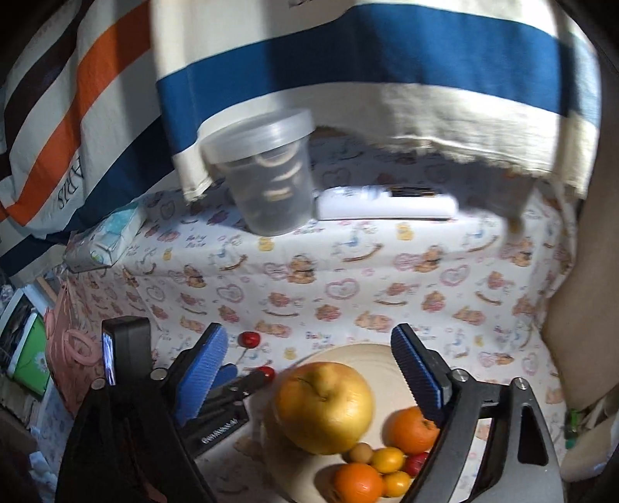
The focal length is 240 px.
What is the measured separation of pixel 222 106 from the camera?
0.629 feet

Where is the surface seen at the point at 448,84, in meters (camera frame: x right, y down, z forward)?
(0.088, -0.113, 0.101)

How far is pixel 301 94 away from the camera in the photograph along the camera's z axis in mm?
201

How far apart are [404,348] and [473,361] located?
0.750ft

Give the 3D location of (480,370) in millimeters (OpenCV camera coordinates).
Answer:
(212, 135, 215)

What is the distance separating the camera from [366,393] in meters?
0.169

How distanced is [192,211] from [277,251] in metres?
0.178

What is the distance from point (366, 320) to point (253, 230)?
174 millimetres

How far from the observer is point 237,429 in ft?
0.463

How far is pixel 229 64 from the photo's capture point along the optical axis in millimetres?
165

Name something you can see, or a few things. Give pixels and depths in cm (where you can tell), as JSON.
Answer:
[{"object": "lidded clear plastic tub", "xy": [267, 174]}, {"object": "apple", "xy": [325, 406], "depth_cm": 16.2}, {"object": "striped towel", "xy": [348, 58], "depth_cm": 13.4}, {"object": "tissue pack", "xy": [108, 240], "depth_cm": 24.7}, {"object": "plate", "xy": [360, 350], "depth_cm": 24.9}, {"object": "white remote-like bar", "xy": [387, 203], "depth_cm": 20.7}]

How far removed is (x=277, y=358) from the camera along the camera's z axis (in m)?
0.284

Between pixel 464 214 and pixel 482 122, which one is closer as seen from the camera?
pixel 482 122

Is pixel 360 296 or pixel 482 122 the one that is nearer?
pixel 482 122

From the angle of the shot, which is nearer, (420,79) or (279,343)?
(420,79)

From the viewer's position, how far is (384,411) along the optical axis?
20.1 cm

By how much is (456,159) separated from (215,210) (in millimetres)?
288

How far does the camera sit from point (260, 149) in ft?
0.531
